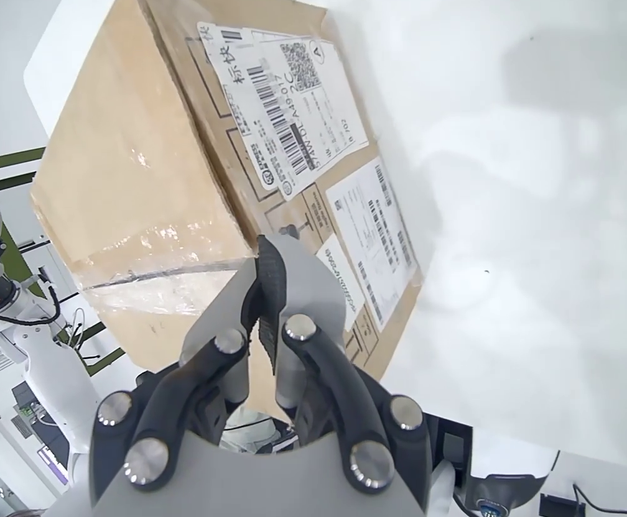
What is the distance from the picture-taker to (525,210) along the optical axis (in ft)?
0.71

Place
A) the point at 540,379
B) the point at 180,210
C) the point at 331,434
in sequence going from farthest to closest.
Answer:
the point at 540,379 → the point at 180,210 → the point at 331,434

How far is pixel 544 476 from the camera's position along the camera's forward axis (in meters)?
0.64

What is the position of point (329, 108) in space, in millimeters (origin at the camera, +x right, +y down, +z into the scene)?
(9, -95, 188)

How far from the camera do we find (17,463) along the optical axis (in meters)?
3.73

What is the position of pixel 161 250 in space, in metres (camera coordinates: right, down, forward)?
(-0.090, -0.005, 0.163)

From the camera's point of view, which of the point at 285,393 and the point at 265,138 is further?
the point at 265,138

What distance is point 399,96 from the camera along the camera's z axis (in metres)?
0.22

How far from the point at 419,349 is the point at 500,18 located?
0.28 metres

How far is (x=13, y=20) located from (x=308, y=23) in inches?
102.66

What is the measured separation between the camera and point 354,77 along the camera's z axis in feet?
0.74

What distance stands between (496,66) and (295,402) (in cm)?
22.2

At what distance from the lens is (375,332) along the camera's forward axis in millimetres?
207

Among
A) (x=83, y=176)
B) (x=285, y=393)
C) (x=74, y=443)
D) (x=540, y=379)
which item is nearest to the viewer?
(x=285, y=393)

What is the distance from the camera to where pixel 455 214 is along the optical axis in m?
0.24

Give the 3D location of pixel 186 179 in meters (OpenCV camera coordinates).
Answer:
(-0.057, -0.035, 0.123)

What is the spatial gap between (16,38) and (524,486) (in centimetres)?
312.9

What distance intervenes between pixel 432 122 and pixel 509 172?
6.2 cm

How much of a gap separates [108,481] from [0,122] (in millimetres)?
3576

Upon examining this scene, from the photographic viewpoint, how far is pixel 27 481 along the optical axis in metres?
3.77

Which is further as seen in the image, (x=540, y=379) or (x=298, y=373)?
(x=540, y=379)

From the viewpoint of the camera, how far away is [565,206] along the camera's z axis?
0.20 meters

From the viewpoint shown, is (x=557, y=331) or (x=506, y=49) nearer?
(x=506, y=49)
